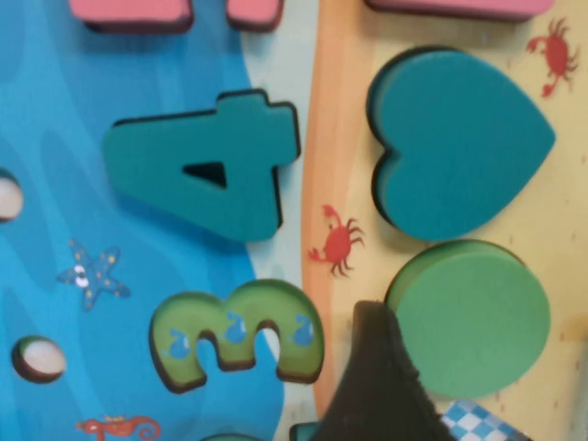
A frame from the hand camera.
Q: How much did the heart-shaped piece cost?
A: I can't tell its price from a photo.
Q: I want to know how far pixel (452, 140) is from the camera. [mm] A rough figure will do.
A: about 106 millimeters
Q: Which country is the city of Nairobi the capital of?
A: Nairobi is the capital of Kenya.
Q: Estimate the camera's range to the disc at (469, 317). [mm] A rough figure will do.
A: about 116 millimeters
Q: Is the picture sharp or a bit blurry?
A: A bit soft and blurry
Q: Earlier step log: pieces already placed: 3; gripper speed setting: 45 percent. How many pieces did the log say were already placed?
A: The log said 3 pieces were already placed.
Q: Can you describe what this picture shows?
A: It shows a close-up of a colourful sea-themed puzzle board with chunky number and shape pieces, and a dark gripper part reaching in from the bottom.
